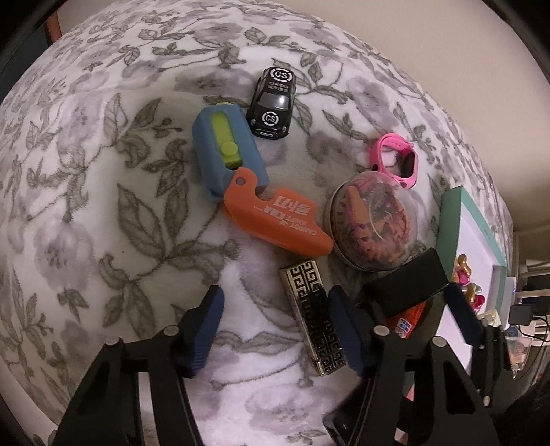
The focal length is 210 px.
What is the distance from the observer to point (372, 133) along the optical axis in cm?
17.5

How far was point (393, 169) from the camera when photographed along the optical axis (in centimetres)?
17.4

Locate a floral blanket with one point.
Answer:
(86, 172)

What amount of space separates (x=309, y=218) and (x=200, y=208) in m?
0.068

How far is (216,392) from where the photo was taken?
0.112m

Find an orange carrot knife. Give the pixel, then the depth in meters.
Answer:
[275,220], 0.117 meters

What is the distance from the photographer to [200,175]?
132 millimetres

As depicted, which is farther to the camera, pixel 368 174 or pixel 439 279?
pixel 368 174

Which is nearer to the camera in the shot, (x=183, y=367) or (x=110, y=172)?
(x=183, y=367)

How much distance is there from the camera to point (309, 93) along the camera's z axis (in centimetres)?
16.6

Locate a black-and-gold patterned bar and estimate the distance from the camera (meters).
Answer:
(313, 316), 0.120 meters

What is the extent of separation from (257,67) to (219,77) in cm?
4.2

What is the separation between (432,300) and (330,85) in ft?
0.769

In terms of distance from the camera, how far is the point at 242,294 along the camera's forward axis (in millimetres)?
127

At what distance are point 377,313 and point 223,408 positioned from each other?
0.405ft

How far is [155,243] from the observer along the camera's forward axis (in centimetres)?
11.9

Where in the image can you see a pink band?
(395, 160)

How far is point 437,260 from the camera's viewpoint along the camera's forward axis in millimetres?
108

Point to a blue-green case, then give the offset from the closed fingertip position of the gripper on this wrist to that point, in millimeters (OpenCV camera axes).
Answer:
(223, 148), offset (-31, -89, -10)

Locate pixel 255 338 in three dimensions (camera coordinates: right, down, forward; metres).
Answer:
(-0.012, 0.066, 0.125)

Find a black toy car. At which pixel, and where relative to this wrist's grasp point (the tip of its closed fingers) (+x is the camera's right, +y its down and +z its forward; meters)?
(273,103), offset (0.000, -0.131, 0.001)

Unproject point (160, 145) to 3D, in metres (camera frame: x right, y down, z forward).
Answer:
(-0.083, -0.066, 0.127)
